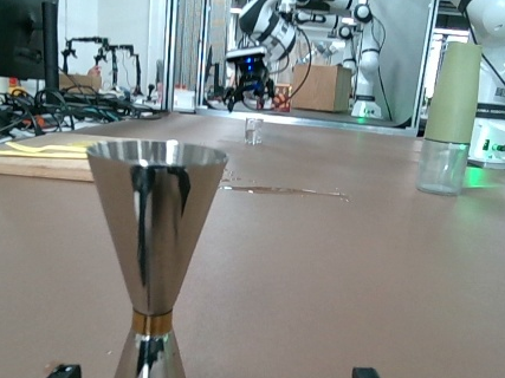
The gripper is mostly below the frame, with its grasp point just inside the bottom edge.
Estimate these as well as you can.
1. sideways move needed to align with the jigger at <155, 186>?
Left by 1.6cm
